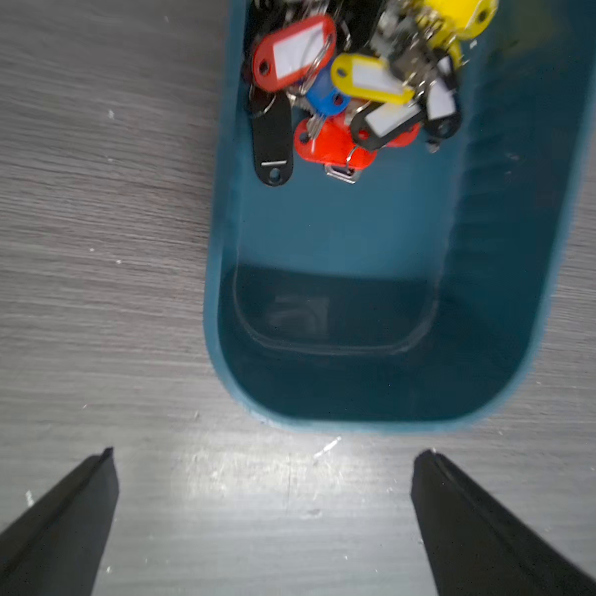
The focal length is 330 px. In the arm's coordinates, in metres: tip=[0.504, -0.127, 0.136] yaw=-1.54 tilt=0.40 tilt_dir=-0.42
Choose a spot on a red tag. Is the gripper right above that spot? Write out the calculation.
Red tag: at (294, 46)
Going straight down, the gripper lands at: (236, 407)
Offset right in the picture ≈ 0.034 m
Offset up in the picture ≈ 0.152 m
Picture right, in the arm's axes = (cos(yaw), sin(yaw)) = (cos(-1.54), sin(-1.54)) = (0.031, -1.000)
Picture up, in the arm's axes = (-sin(yaw), cos(yaw)) = (1.000, 0.031)
Move = offset right * picture right + offset up * picture up = 0.034 * (0.031, -1.000) + 0.152 * (1.000, 0.031) = (0.153, -0.029) m
Target = tip + move = (0.504, -0.127) + (0.153, -0.029) = (0.657, -0.156) m
Length of the move = sqrt(0.153^2 + (-0.029)^2) = 0.156 m
Lined up (within 0.02 m)? 0.156 >= 0.02, so no
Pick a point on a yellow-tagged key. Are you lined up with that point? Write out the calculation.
Yellow-tagged key: at (364, 79)
Going straight down, the gripper lands at: (236, 407)
Offset right in the picture ≈ 0.074 m
Offset up in the picture ≈ 0.145 m
Picture right, in the arm's axes = (cos(yaw), sin(yaw)) = (cos(-1.54), sin(-1.54)) = (0.031, -1.000)
Picture up, in the arm's axes = (-sin(yaw), cos(yaw)) = (1.000, 0.031)
Move = offset right * picture right + offset up * picture up = 0.074 * (0.031, -1.000) + 0.145 * (1.000, 0.031) = (0.147, -0.070) m
Target = tip + move = (0.504, -0.127) + (0.147, -0.070) = (0.651, -0.197) m
Length of the move = sqrt(0.147^2 + (-0.070)^2) = 0.163 m
Lined up (within 0.02 m)? 0.163 >= 0.02, so no
